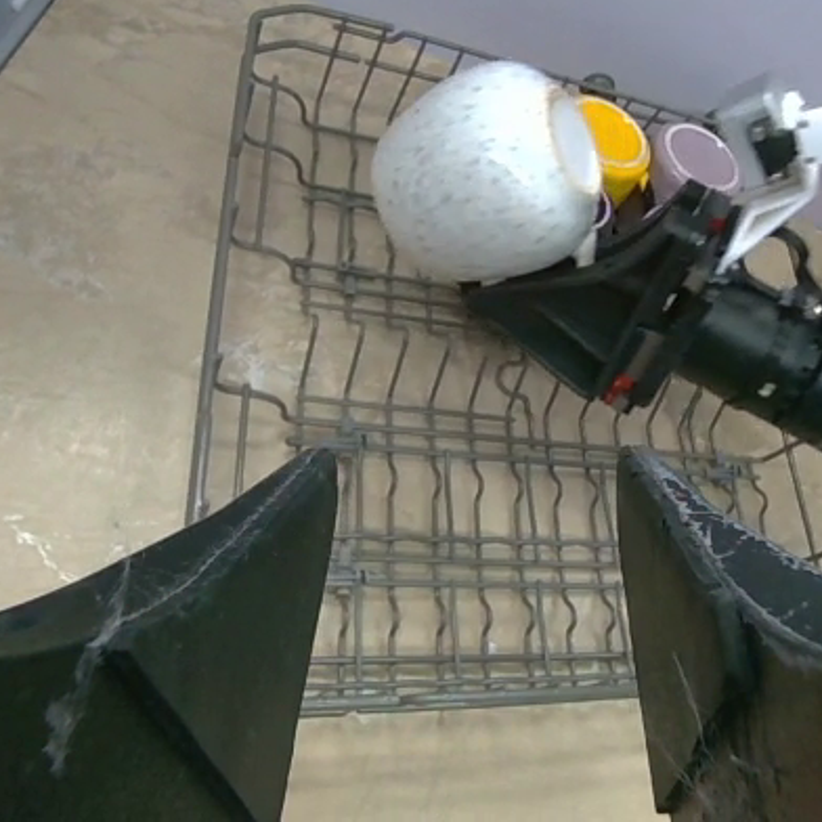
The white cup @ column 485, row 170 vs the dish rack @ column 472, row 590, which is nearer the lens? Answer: the white cup
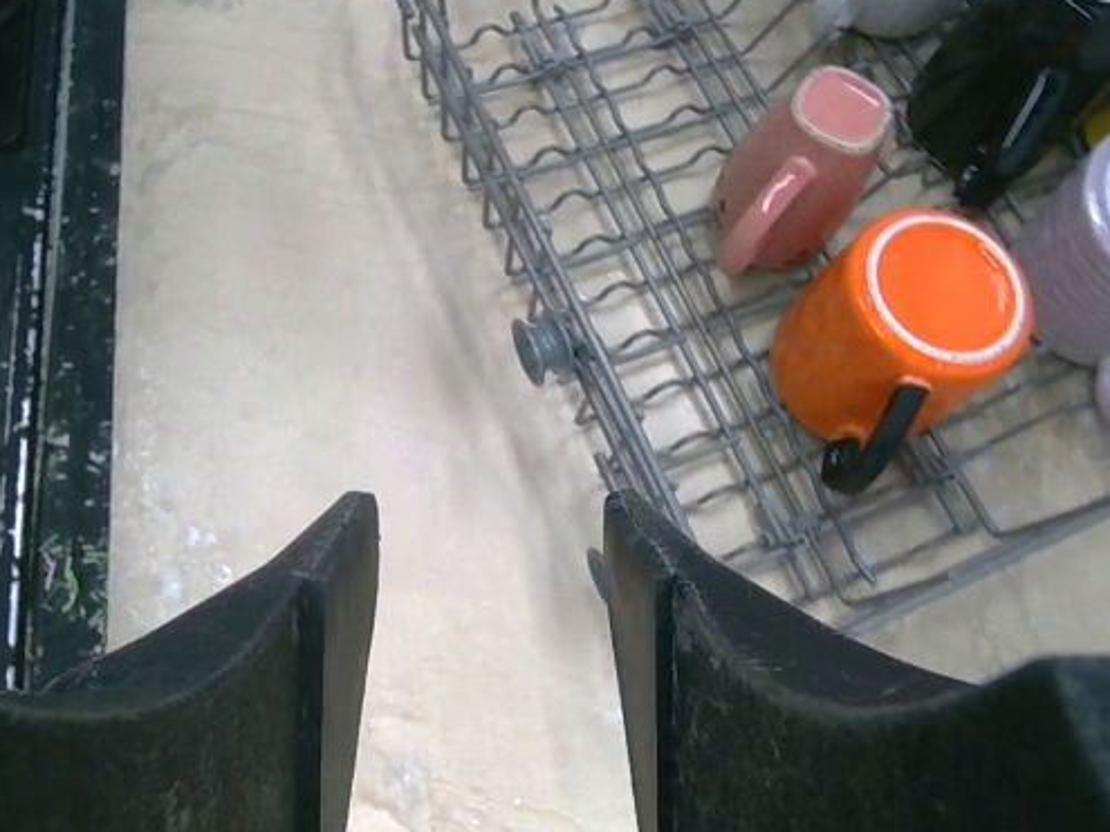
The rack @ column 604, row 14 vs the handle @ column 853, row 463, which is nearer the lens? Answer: the handle
